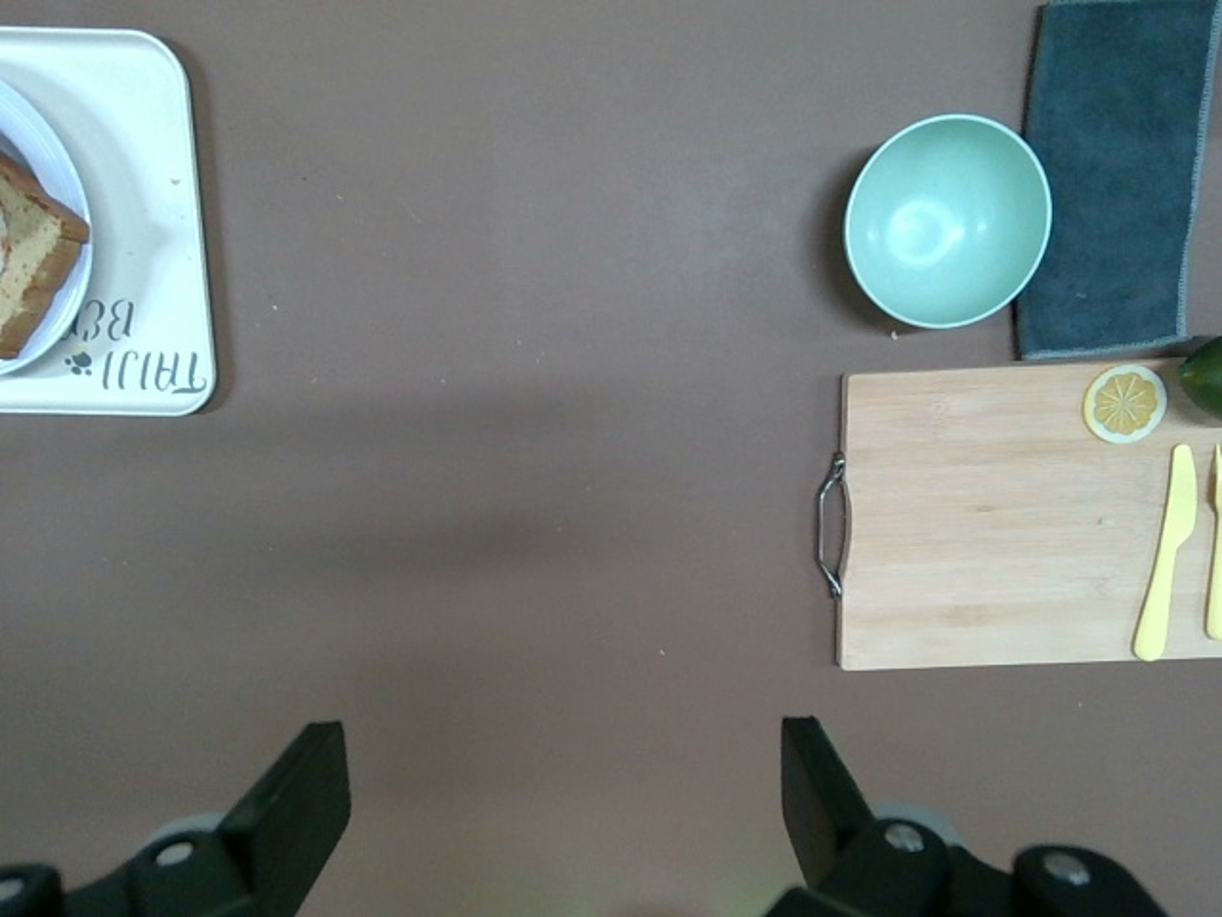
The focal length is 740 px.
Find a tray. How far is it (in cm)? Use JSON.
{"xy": [1003, 539], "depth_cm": 56.2}
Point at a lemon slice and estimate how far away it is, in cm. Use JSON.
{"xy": [1127, 396], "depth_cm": 53.4}
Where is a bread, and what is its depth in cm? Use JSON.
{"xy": [44, 237], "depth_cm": 49.8}
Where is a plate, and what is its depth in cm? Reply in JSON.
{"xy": [41, 153], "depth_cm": 52.6}
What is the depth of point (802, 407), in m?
0.556
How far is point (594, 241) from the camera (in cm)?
53.4
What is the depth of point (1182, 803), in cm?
61.3
